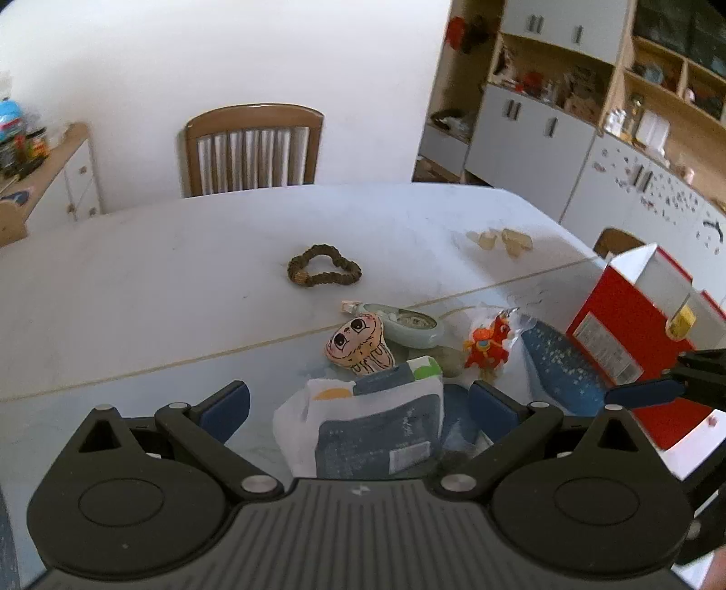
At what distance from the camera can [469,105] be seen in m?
2.63

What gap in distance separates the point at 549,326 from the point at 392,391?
0.27 meters

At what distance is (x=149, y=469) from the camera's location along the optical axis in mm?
57

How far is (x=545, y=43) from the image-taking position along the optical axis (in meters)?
1.59

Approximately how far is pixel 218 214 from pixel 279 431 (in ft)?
1.17

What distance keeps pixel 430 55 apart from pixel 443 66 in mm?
1912

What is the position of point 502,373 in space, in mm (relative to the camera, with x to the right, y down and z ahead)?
(140, 68, 310)

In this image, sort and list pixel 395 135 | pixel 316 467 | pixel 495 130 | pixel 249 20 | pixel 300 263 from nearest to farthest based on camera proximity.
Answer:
pixel 316 467, pixel 300 263, pixel 249 20, pixel 395 135, pixel 495 130

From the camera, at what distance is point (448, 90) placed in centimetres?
271.1

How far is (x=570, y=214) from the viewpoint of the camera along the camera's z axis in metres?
1.92

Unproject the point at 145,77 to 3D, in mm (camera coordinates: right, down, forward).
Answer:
(-648, -683, 702)

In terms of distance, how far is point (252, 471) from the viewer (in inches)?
2.54

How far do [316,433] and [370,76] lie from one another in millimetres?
1272

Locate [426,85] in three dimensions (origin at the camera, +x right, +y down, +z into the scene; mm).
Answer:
(276, -903, 1186)

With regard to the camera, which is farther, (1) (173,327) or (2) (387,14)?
(2) (387,14)

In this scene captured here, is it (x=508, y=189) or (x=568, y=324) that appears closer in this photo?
(x=568, y=324)

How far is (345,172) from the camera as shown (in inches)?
51.68

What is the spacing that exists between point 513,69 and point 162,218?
2.89 m

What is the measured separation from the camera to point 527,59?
2.00 metres

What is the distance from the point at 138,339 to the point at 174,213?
240mm

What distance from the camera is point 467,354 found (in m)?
0.30

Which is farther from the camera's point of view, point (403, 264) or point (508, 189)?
point (508, 189)

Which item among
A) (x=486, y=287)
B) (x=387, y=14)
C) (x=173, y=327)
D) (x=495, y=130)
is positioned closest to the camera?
(x=173, y=327)
